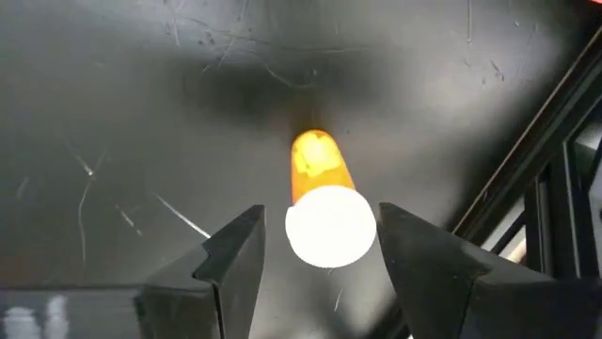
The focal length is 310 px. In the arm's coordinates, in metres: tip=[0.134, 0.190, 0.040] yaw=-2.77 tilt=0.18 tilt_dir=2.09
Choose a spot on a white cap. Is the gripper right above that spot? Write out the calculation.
White cap: pixel (329, 226)
Where the gripper would land: (329, 219)
Error right in the picture ≈ -0.002 m
Error up in the picture ≈ 0.011 m (measured in the arm's xy plane; from this camera angle, the point appears below the landing spot)
Picture right, in the arm's axes = (cos(yaw), sin(yaw)) = (cos(-2.77), sin(-2.77)) = (-0.932, -0.363)
Picture up, in the arm's axes = (-sin(yaw), cos(yaw)) = (0.363, -0.932)
Move = error right * picture right + error up * picture up = -0.002 * (-0.932, -0.363) + 0.011 * (0.363, -0.932) = (0.006, -0.010) m
New position = tip + move = (0.134, 0.190) + (0.006, -0.010) = (0.140, 0.180) m
Length of the move = sqrt(0.006^2 + (-0.010)^2) = 0.012 m
Lined up (within 0.02 m)? 0.012 < 0.02, so yes
